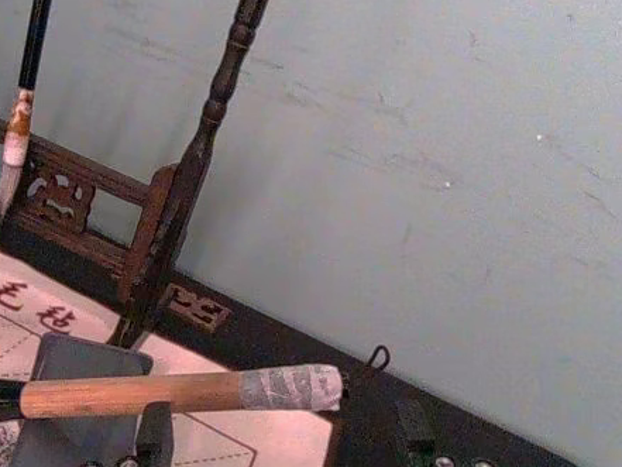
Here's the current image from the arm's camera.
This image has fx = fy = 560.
Q1. Tell me how far it is between the spot at (x=47, y=295) and the spot at (x=360, y=312). (in inches) Number only.
A1. 9.1

Q2. Give me the depth of the spot at (x=360, y=312). (in inches) Number only.
A2. 17.3

Q3. How much larger is the depth of the spot at (x=47, y=295) than that of the brush @ (x=136, y=392) in inches? Number only.
A3. 6.4

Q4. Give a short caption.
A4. Calligraphy tools beside a carved wooden stand

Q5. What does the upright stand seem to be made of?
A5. Dark carved wood

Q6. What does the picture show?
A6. A tan, wood-coloured handle with a greyish wrapped-looking end lies over a dark grey object on a white sheet with red characters, beside a carved dark wooden stand with a brush hanging at the left, against a pale wall.

Q7. What's the as-the-crow-flies distance from the brush @ (x=136, y=392) to the spot at (x=614, y=79) in inches? Number only.
A7. 13.1

